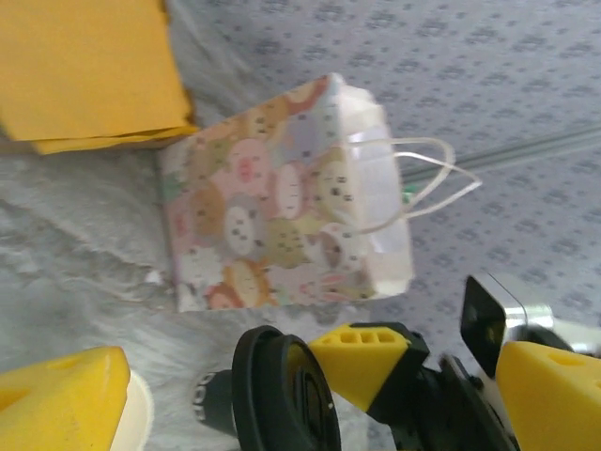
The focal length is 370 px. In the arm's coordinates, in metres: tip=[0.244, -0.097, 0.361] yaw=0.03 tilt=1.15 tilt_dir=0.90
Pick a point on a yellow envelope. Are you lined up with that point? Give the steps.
Yellow envelope: pixel (84, 69)
Spot straight below the gripper: left of the picture
Gap right in the picture ≈ 0.029 m
Gap up in the picture ≈ 0.262 m
Picture right, in the arm's axes = (cos(yaw), sin(yaw)) = (cos(0.03), sin(0.03)) = (1.000, 0.030)
Picture up, in the arm's axes = (-sin(yaw), cos(yaw)) = (-0.030, 1.000)
Move = gap right · picture right + gap up · picture up = 0.029 · (1.000, 0.030) + 0.262 · (-0.030, 1.000) = (0.021, 0.263) m
Target = tip + move = (0.244, -0.097) + (0.021, 0.263) = (0.265, 0.166) m
Length of the move = √(0.021² + 0.263²) = 0.264 m
Lined up (within 0.02 m)? 0.264 ≥ 0.02, so no
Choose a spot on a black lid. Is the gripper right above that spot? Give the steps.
Black lid: pixel (282, 395)
Spot straight below the gripper: left of the picture
Gap right in the picture ≈ 0.057 m
Gap up in the picture ≈ -0.016 m
Picture right, in the arm's axes = (cos(yaw), sin(yaw)) = (cos(0.03), sin(0.03)) = (1.000, 0.030)
Picture up, in the arm's axes = (-sin(yaw), cos(yaw)) = (-0.030, 1.000)
Move = gap right · picture right + gap up · picture up = 0.057 · (1.000, 0.030) + (-0.016) · (-0.030, 1.000) = (0.057, -0.014) m
Target = tip + move = (0.244, -0.097) + (0.057, -0.014) = (0.301, -0.111) m
Length of the move = √(0.057² + (-0.014)²) = 0.059 m
Lined up (within 0.02 m)? 0.059 ≥ 0.02, so no
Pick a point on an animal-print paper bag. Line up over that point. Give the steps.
Animal-print paper bag: pixel (282, 201)
Spot straight below the gripper: left of the picture
Gap right in the picture ≈ 0.169 m
Gap up in the picture ≈ 0.137 m
Picture right, in the arm's axes = (cos(yaw), sin(yaw)) = (cos(0.03), sin(0.03)) = (1.000, 0.030)
Picture up, in the arm's axes = (-sin(yaw), cos(yaw)) = (-0.030, 1.000)
Move = gap right · picture right + gap up · picture up = 0.169 · (1.000, 0.030) + 0.137 · (-0.030, 1.000) = (0.165, 0.142) m
Target = tip + move = (0.244, -0.097) + (0.165, 0.142) = (0.409, 0.045) m
Length of the move = √(0.165² + 0.142²) = 0.218 m
Lined up to begin with (within 0.02 m)? 0.218 ≥ 0.02, so no
